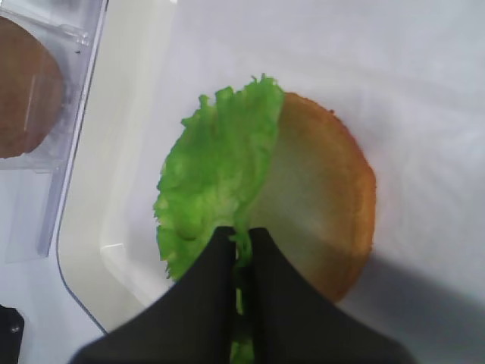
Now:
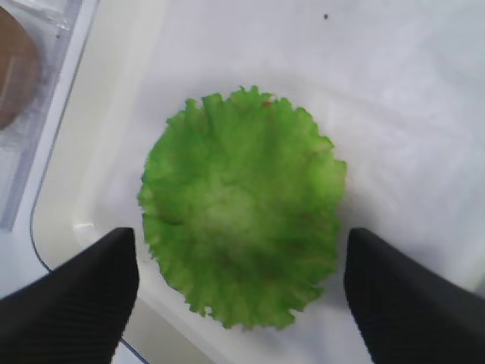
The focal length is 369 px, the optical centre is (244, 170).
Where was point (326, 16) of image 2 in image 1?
out of view
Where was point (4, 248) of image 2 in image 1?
[41, 272]
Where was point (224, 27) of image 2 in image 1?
[235, 13]
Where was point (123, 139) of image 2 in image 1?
[141, 150]
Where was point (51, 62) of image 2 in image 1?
[74, 80]
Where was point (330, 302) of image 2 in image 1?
hidden
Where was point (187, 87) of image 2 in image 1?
[200, 86]
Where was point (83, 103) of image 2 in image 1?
[99, 115]
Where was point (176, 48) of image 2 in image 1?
[187, 45]
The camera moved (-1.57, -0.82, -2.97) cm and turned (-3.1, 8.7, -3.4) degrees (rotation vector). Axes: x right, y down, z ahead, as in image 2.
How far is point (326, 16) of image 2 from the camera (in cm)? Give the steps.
In image 1: out of view, so can't triangulate
Depth ≈ 17.4 cm
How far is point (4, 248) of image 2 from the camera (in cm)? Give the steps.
In image 1: (41, 272)
Lens distortion: small
Corrected for the turn = (41, 272) rotated by (3.1, -8.7, 3.4) degrees = (-42, 245)
Disparity in x = -42 − 4 = -46 px
Pixels from centre = -42 − 244 = -286 px
Depth = (focal length × move right − pixels from centre × move ahead) ÷ disparity = (369 × (-1.57) − (-286) × (-2.97)) ÷ (-46) = (-579.33 − 849.42) ÷ (-46) = -1428.75 ÷ (-46) = 31.1 cm
